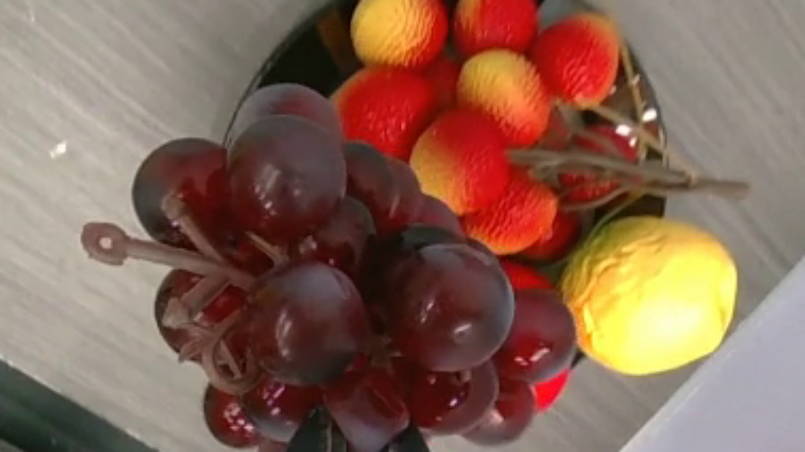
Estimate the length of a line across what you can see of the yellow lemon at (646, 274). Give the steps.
Physical size ≈ 7.1 cm
Edges: (628, 218), (678, 369)
Size in pixels = √((678 − 628)² + (369 − 218)²) = 159 px
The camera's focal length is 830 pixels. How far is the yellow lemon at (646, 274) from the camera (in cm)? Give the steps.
Distance = focal length × physical size ÷ size in pixels = 830 × 7.1 ÷ 159 = 37.1 cm
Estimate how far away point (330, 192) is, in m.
0.140
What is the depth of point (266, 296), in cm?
13.2
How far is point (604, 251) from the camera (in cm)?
37.0
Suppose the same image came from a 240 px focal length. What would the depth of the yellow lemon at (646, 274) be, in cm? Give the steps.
Distance = focal length × physical size ÷ size in pixels = 240 × 7.1 ÷ 159 = 10.7 cm
